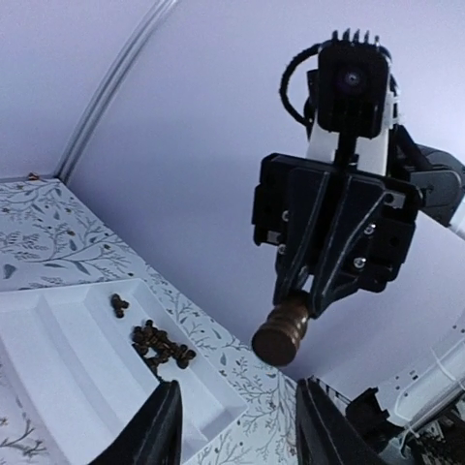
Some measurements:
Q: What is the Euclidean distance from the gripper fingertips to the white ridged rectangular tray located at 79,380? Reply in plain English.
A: Straight-line range from the fingertips to the white ridged rectangular tray located at 79,380: 0.317 meters.
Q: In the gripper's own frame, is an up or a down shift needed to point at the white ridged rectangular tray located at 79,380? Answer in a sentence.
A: In the gripper frame, the vertical direction toward the white ridged rectangular tray located at 79,380 is down.
